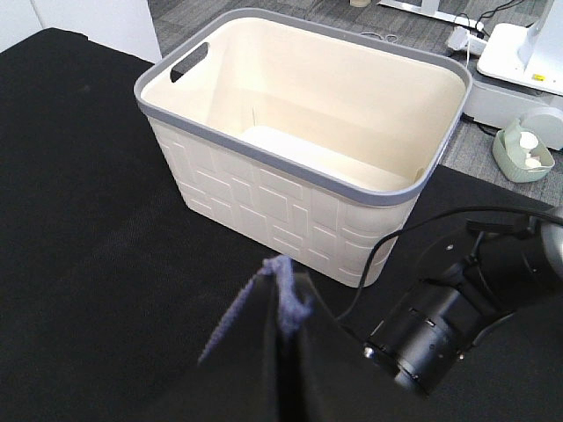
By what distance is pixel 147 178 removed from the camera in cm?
70.8

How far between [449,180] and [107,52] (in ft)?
2.486

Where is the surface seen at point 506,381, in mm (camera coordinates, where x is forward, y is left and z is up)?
(486, -251, -211)

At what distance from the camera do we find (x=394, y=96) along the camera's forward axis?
2.032 ft

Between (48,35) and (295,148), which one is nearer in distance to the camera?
(295,148)

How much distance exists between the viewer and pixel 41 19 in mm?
1108

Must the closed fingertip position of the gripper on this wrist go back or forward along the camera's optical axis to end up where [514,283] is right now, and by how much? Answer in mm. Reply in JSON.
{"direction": "forward", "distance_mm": 195}

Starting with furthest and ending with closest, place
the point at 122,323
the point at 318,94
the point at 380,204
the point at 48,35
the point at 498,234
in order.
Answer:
the point at 48,35 → the point at 318,94 → the point at 122,323 → the point at 380,204 → the point at 498,234

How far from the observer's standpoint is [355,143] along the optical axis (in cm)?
71.0

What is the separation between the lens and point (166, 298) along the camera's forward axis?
56.7 cm

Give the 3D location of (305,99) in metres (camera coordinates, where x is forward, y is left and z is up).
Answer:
(0.709, -0.042, 0.151)

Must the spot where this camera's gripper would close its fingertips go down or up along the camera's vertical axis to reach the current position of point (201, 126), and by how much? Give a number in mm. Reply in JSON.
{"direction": "up", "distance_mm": 104}

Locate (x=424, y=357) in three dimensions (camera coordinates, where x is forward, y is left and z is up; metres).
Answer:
(0.327, -0.108, -0.124)

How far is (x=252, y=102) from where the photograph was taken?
0.761 metres

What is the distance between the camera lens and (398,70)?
59.3 cm

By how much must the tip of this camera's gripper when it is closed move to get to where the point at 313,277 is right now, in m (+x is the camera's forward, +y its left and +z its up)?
(0.465, -0.046, -0.084)

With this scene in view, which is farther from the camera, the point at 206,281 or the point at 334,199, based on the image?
the point at 206,281

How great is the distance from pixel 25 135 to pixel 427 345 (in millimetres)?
760

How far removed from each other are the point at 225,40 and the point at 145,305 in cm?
40.1

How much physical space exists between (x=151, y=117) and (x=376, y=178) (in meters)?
0.367

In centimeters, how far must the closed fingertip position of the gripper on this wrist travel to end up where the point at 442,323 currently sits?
25.9

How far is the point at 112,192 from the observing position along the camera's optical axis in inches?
27.15

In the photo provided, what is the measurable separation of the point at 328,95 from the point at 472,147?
5.073 ft

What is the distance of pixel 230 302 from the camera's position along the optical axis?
0.560 metres

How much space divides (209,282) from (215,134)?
8.38 inches

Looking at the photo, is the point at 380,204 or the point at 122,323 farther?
the point at 122,323

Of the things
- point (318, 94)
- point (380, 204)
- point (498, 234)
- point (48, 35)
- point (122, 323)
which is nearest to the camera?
point (498, 234)
